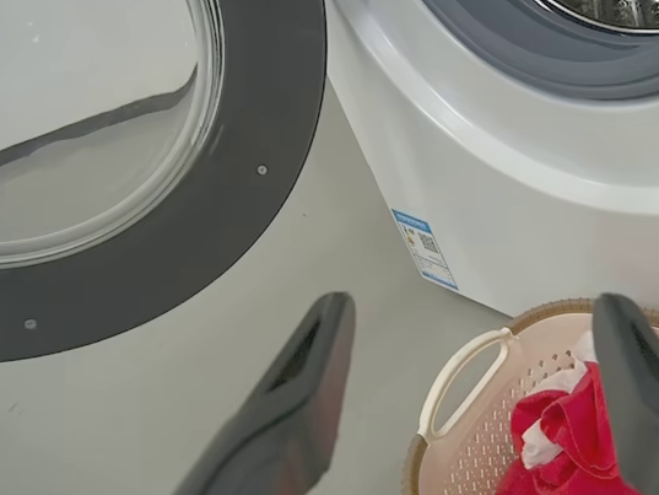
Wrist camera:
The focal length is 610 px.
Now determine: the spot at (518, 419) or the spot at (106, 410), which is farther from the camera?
spot at (106, 410)
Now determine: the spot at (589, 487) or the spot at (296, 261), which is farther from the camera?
spot at (296, 261)
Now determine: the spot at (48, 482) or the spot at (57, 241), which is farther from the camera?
spot at (48, 482)
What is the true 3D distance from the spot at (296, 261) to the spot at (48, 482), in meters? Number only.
0.404
